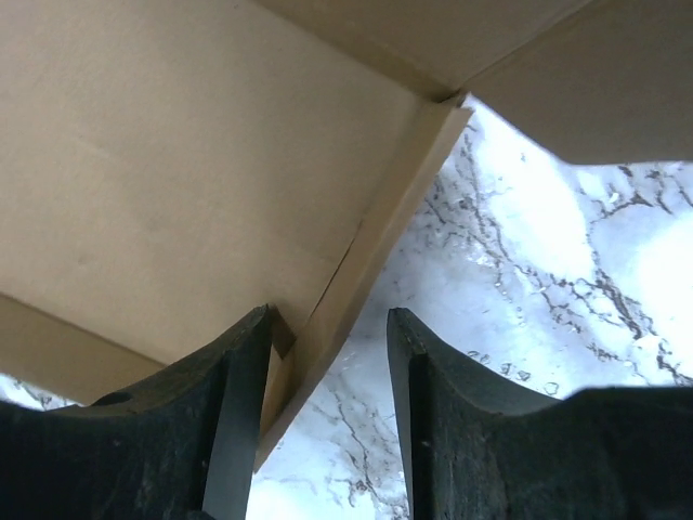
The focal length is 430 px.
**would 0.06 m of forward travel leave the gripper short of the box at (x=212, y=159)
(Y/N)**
N

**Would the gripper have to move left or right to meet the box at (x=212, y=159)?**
Left

